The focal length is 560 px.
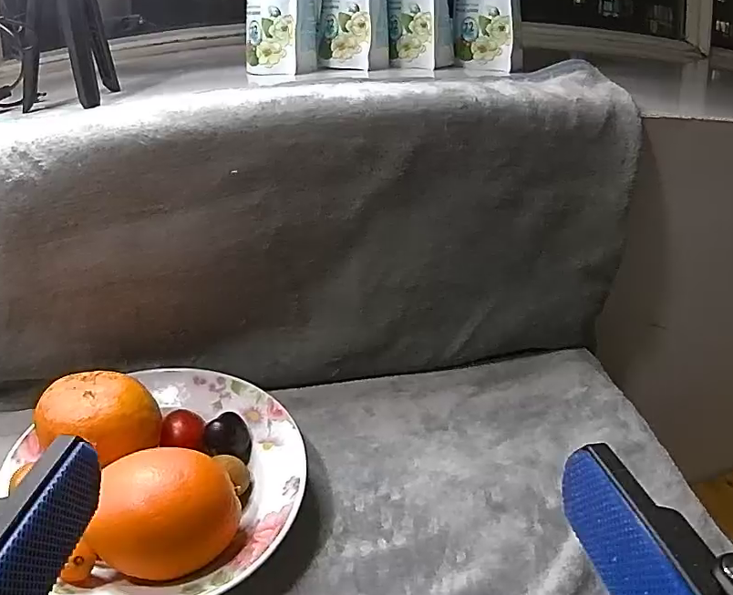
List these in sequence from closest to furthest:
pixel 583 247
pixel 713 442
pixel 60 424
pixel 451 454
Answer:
1. pixel 60 424
2. pixel 451 454
3. pixel 583 247
4. pixel 713 442

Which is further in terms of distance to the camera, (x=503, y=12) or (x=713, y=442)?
(x=713, y=442)

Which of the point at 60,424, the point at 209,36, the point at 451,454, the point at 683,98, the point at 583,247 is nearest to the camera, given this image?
the point at 60,424

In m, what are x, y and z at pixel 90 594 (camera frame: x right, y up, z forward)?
(-0.125, -0.140, 0.211)

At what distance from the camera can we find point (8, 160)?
0.907 feet

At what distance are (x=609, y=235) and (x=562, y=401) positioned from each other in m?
0.117

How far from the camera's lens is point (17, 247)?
28.9 cm

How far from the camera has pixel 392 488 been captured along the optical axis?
0.303 metres

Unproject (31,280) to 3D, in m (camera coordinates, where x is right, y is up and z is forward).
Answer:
(-0.204, 0.010, 0.300)

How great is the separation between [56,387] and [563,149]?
1.092 feet

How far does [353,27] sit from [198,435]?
35.2 cm

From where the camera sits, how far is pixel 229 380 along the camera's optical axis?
0.340 meters

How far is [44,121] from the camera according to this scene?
0.296 metres

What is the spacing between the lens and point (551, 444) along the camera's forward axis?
326 mm

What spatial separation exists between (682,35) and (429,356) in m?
1.219

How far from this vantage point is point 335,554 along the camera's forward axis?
0.264 m

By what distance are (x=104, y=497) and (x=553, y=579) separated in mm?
218

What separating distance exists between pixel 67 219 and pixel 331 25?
0.956 feet

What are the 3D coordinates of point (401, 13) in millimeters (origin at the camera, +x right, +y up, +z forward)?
(34, 252, 454)

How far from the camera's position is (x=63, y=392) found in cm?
26.7

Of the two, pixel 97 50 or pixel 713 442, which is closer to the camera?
pixel 97 50

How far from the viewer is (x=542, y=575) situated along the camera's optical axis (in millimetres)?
246
